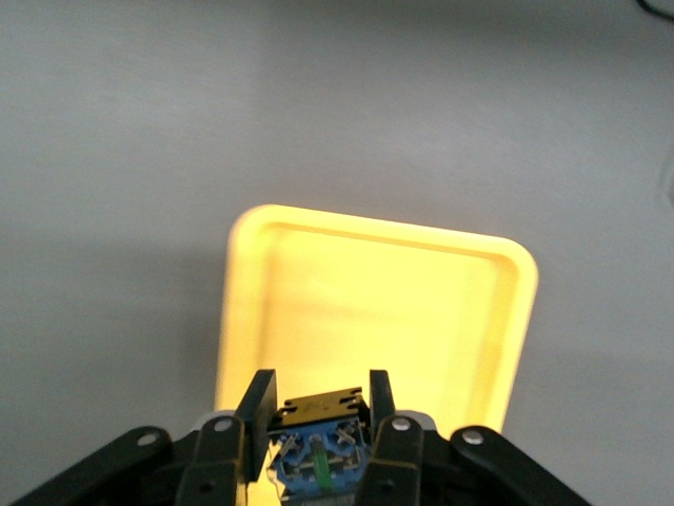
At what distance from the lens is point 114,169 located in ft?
1.23

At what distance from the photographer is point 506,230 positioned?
0.37m

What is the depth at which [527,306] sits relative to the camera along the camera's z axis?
355mm

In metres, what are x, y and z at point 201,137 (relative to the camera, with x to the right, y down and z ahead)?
(-0.125, -0.105, 0.366)

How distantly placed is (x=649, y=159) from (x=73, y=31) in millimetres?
519

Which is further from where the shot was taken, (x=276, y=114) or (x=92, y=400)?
(x=92, y=400)

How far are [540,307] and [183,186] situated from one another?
35.3 cm

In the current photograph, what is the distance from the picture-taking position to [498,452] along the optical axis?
0.10 meters

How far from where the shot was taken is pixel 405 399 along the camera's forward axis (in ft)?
1.32

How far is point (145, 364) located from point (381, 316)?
24.3 centimetres

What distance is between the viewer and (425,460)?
0.348 feet

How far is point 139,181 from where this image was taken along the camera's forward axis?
0.38m

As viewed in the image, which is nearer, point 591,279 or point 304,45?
point 304,45

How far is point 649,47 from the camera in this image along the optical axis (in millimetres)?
340

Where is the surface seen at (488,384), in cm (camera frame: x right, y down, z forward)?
(13.9, 12.2, 38.1)

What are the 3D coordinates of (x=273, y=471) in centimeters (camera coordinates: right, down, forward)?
(-2.2, 7.1, 13.3)

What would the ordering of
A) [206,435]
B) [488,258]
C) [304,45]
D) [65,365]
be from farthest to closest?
[65,365], [488,258], [304,45], [206,435]

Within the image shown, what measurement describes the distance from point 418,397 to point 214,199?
0.28 metres

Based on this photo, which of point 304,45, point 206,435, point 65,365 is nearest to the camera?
point 206,435

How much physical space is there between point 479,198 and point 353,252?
124mm

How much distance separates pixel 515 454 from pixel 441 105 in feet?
1.03

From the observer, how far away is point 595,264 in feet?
1.23

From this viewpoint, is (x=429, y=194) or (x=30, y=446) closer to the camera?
(x=429, y=194)
